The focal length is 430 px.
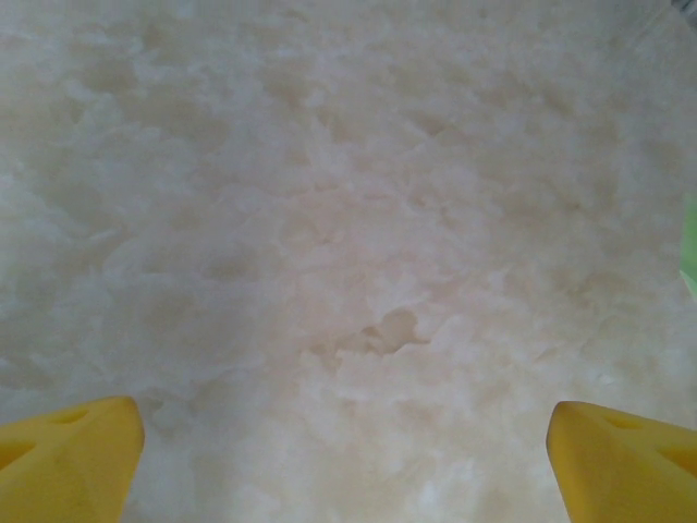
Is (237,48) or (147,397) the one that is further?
(237,48)

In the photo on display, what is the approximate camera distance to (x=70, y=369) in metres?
0.223

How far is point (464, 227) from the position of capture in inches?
13.12

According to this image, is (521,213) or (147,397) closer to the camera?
(147,397)

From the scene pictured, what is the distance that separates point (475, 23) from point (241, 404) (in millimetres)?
463

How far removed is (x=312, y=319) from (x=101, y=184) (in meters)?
0.161

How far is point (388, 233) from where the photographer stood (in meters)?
0.313

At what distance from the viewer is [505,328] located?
301mm

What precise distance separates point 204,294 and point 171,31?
23.7 cm

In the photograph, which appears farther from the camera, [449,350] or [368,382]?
[449,350]

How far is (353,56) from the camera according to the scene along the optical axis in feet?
1.288

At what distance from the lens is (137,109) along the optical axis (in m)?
0.308

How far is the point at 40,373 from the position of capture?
21.9cm

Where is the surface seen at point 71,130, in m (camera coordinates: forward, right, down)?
(0.287, -0.183, -0.091)

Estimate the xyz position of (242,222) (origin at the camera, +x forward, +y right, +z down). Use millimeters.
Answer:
(287, -66, -28)

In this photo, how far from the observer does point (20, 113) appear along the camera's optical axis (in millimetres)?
283

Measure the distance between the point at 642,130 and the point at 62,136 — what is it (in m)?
0.543
